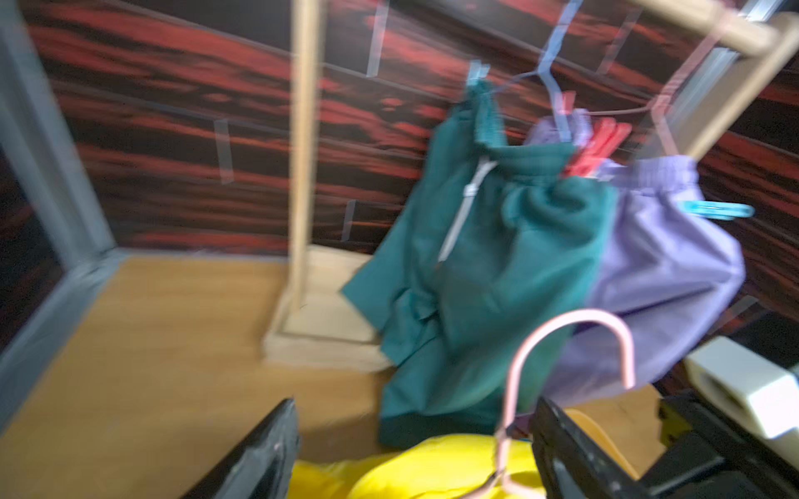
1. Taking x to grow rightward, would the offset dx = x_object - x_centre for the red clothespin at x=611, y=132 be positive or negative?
positive
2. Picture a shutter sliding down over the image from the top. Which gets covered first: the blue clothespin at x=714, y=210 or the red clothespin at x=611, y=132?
the red clothespin
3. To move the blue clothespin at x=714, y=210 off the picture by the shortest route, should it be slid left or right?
right
